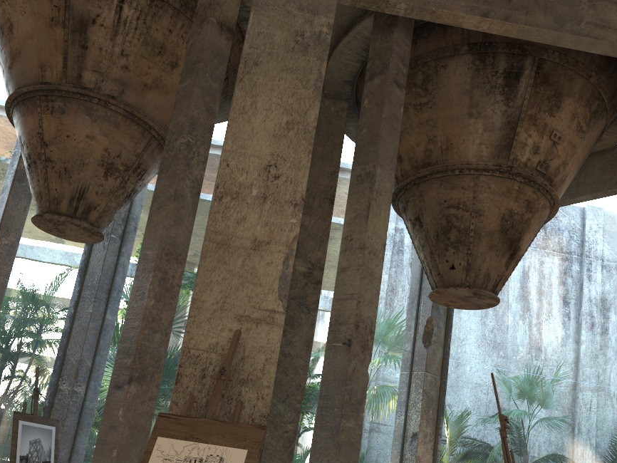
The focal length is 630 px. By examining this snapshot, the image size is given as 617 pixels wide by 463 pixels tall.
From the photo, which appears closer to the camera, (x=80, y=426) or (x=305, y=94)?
(x=305, y=94)

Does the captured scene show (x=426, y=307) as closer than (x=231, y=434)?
No

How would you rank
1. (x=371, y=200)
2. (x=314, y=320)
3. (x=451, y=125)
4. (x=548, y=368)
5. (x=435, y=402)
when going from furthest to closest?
(x=548, y=368) → (x=435, y=402) → (x=314, y=320) → (x=451, y=125) → (x=371, y=200)

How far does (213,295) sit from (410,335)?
37614mm

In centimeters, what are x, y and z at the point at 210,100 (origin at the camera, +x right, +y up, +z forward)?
(-97, 128, 639)

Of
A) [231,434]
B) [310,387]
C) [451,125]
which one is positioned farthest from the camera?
[310,387]

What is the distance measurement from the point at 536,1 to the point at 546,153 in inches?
63.7

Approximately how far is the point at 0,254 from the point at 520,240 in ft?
22.1

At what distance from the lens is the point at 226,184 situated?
172 inches

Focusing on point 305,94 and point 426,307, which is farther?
point 426,307

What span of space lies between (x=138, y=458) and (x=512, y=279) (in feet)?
160

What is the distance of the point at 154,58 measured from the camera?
7.12 m

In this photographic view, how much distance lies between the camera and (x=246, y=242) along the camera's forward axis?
13.9 feet

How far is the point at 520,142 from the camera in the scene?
708 cm

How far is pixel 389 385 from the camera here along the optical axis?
1685 inches

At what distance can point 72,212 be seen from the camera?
6.99 metres

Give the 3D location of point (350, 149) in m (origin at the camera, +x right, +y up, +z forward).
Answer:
(1.58, 3.00, 24.15)

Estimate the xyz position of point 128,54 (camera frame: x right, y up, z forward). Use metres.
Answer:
(-1.93, 1.88, 6.98)

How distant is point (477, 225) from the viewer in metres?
7.14

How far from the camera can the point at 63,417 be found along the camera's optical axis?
8.78 metres

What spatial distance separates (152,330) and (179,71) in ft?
10.8

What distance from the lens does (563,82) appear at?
7.11 metres

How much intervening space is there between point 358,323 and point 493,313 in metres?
47.8
